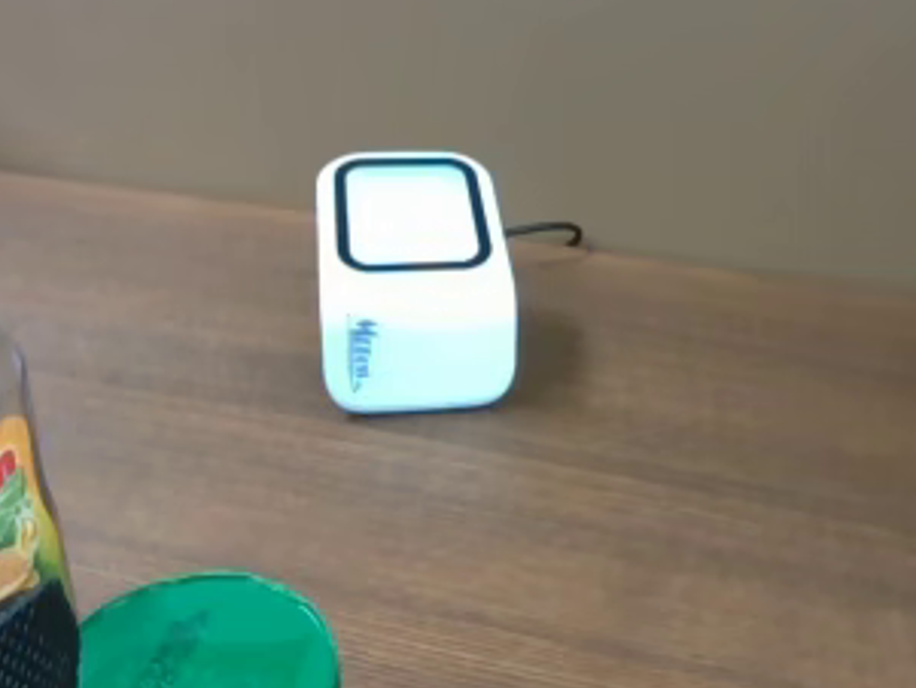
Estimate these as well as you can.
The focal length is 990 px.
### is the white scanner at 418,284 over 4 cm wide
yes

